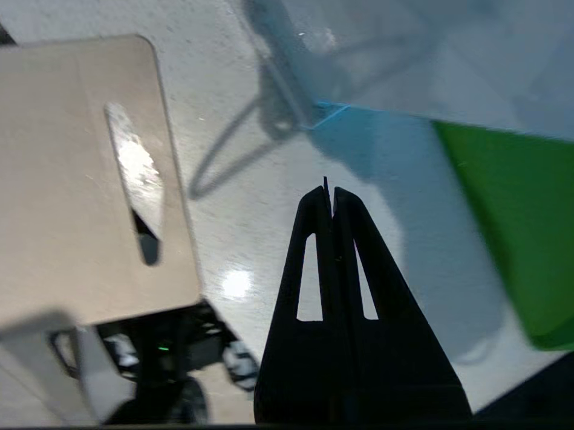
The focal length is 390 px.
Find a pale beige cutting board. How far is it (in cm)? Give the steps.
Pixel: (22, 250)
Opposite edges: (4, 47), (51, 315)
Size in pixels = sqrt((51 - 4)^2 + (315 - 47)^2) = 272 px
Real size: about 23.3 cm
Depth = focal length * real size / size in pixels = 390 * 23.3 / 272 = 33.4 cm
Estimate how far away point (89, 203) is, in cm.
34.3
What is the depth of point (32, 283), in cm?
35.5
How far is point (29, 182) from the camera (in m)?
0.328
